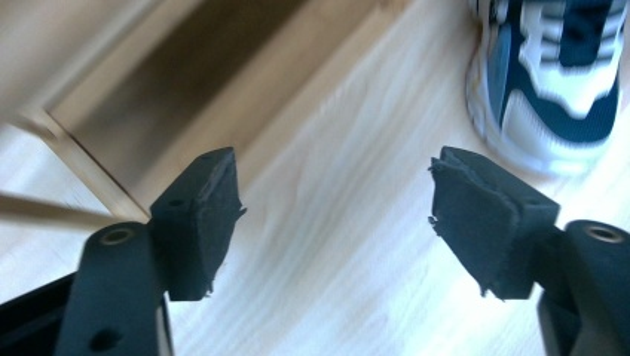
So how far away from us is the spot at (189,318) in this picture?

The spot at (189,318) sits 256 mm from the camera.

From where this photo was taken, how far away is the spot at (293,254)?

The distance from the camera to the spot at (293,254) comes out to 261 mm.

What's the z-distance of the spot at (33,195) from the camera?

The spot at (33,195) is at a depth of 292 mm.

Please tell me the depth of the spot at (283,131) as seen from the camera.

The range from the camera to the spot at (283,131) is 283 mm.

How far back from the lens is the spot at (202,313)?

The camera is separated from the spot at (202,313) by 256 mm.

Which is closer to the camera if you compare the spot at (531,180) and the spot at (483,260)?

When the spot at (531,180) and the spot at (483,260) are compared by distance to the camera, the closer is the spot at (483,260).

Tell me the distance between the spot at (531,180) and the spot at (293,254).

The 3D distance between the spot at (531,180) and the spot at (293,254) comes to 200 mm.

